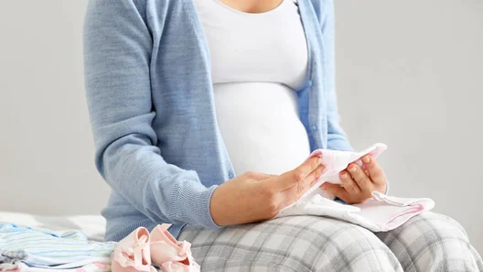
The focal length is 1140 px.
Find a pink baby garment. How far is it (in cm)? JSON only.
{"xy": [356, 213], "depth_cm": 172.6}
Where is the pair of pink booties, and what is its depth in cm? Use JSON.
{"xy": [156, 254], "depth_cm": 163.7}
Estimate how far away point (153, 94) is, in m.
1.92
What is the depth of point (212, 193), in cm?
172.3
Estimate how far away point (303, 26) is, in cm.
208.1
